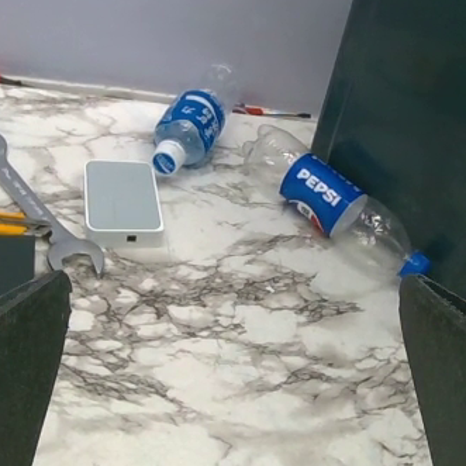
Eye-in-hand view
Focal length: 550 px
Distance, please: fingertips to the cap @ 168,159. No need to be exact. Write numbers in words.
Forty-three centimetres.
